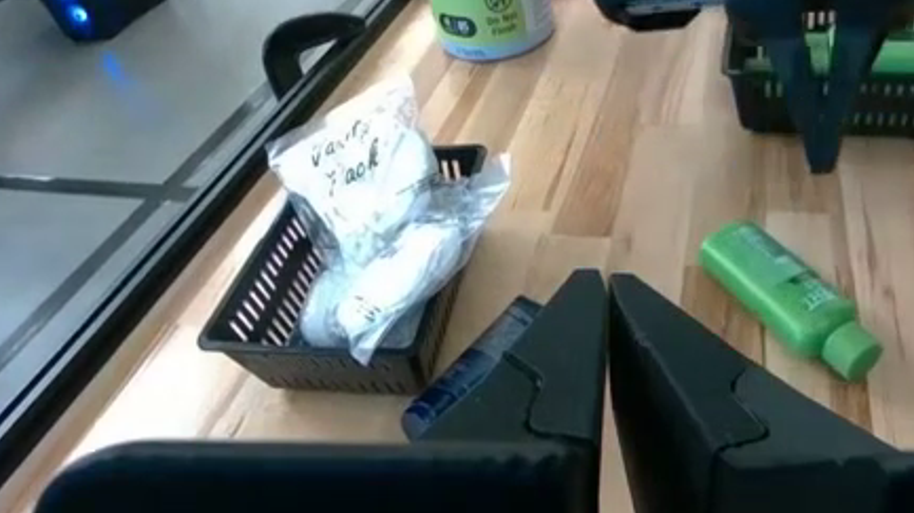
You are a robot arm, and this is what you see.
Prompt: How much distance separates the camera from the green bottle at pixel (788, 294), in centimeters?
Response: 33.0

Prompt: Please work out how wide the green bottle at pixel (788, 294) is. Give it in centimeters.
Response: 3.9

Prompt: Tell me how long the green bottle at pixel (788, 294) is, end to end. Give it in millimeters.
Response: 102

